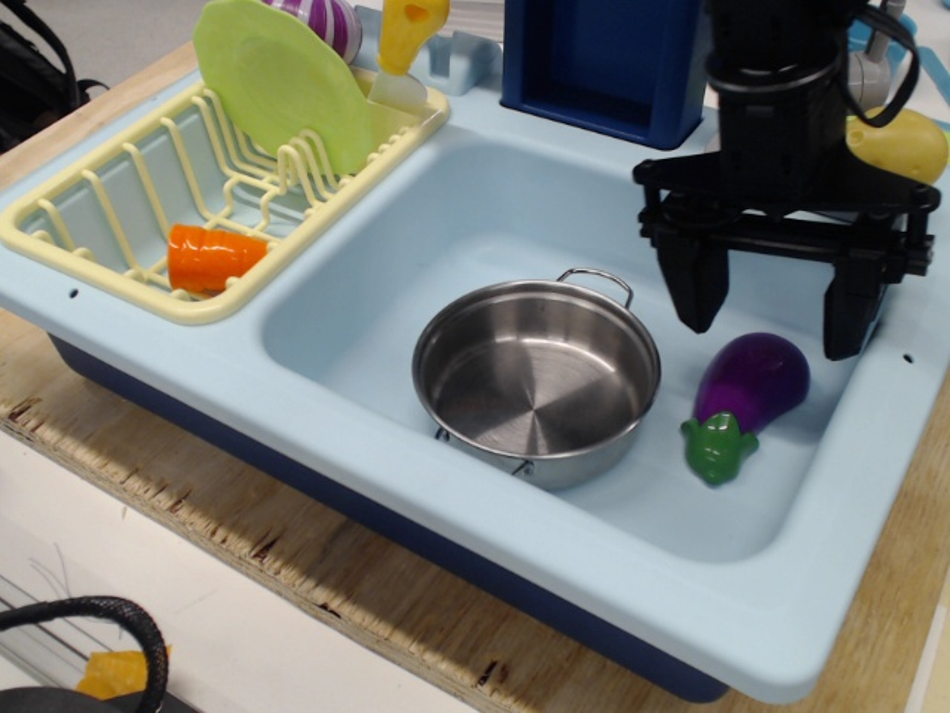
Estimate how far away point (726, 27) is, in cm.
27.0
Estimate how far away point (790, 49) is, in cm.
26.1
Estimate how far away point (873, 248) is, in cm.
29.2
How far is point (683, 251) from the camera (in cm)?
33.1
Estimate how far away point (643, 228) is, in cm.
34.6
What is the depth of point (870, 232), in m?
0.295
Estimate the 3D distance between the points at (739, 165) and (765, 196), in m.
0.014
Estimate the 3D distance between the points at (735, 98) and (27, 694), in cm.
27.6
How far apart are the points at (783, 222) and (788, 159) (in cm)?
3.7
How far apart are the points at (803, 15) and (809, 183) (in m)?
0.057
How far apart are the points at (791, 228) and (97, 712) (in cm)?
27.0
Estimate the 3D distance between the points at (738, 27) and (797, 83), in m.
0.024
